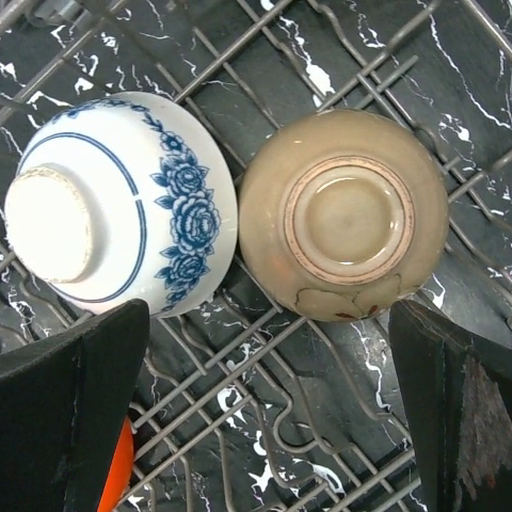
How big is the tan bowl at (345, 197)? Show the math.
Actual size ≈ 9.6 cm
Opposite edges: (344, 110), (344, 320)
Size in the image = 320 - 110 = 210 px
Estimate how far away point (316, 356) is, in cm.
24.8
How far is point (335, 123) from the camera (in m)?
0.18
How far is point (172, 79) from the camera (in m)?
0.24
